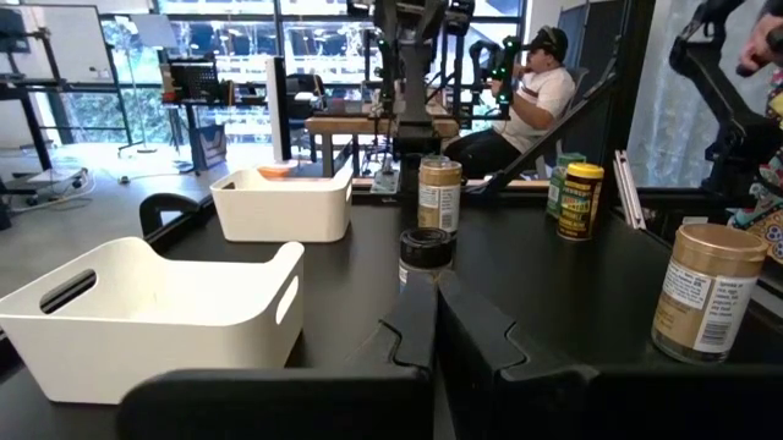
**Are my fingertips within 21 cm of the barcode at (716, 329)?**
no

